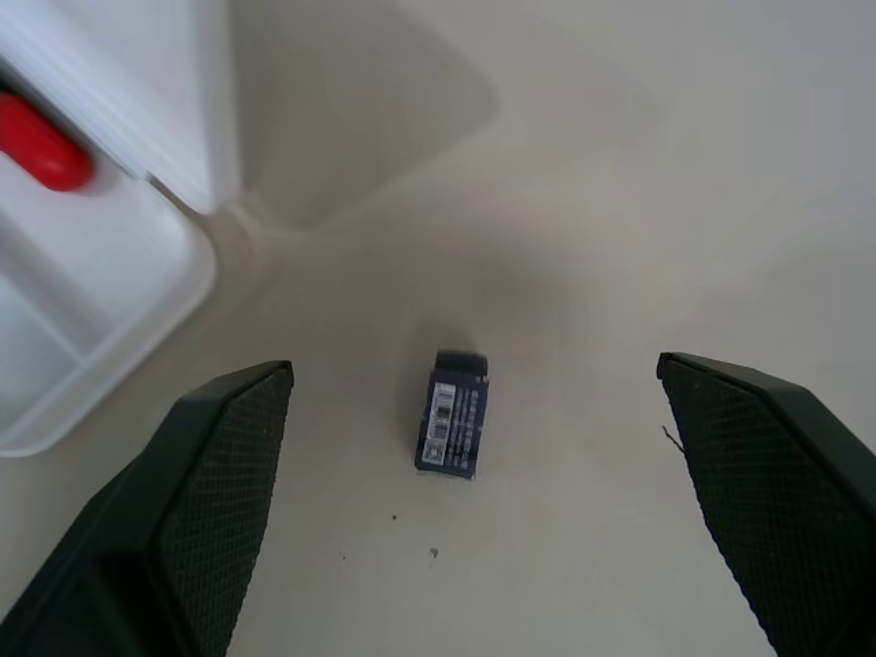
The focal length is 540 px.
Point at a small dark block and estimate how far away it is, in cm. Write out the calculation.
Position in the image: (455, 412)
Opposite edges: (444, 473), (464, 352)
Size in pixels = √((464 − 444)² + (473 − 352)²) = 123 px
True size ≈ 3.3 cm
Distance from the camera = focal length × true size ÷ size in pixels = 540 × 3.3 ÷ 123 = 14.5 cm
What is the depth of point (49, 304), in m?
0.159
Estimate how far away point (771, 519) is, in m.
0.070
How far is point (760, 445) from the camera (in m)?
0.072
